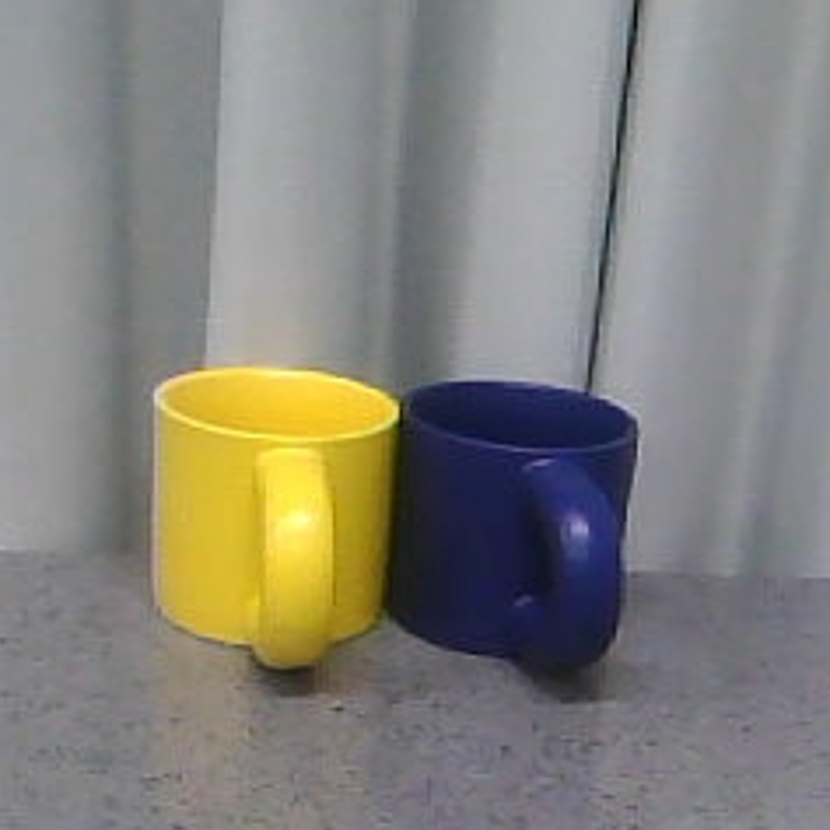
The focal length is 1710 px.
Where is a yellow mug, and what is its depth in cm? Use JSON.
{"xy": [271, 534], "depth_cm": 56.0}
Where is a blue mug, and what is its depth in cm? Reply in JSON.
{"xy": [513, 492], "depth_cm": 59.2}
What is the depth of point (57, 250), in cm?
63.6
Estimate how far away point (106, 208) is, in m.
0.642
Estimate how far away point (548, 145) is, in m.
0.643
